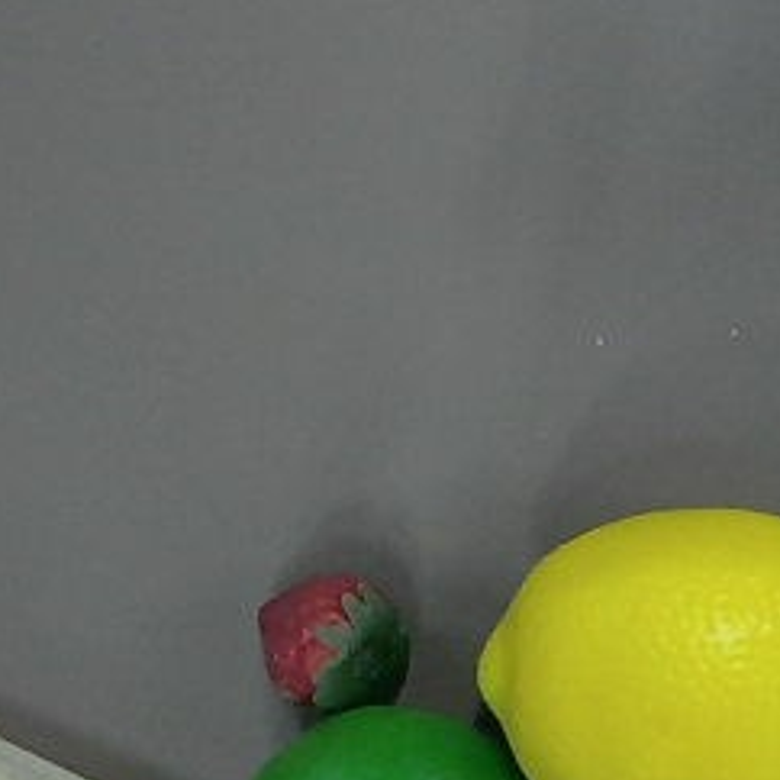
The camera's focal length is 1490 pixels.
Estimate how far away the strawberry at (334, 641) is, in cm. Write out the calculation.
Physical size: about 3.1 cm
Edges: (266, 654), (403, 629)
Size in pixels = sqrt((403 - 266)^2 + (654 - 629)^2) = 139 px
Depth = focal length * physical size / size in pixels = 1490 * 3.1 / 139 = 33.2 cm
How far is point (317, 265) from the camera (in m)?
0.366
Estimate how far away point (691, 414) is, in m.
0.341
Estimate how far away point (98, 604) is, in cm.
37.8
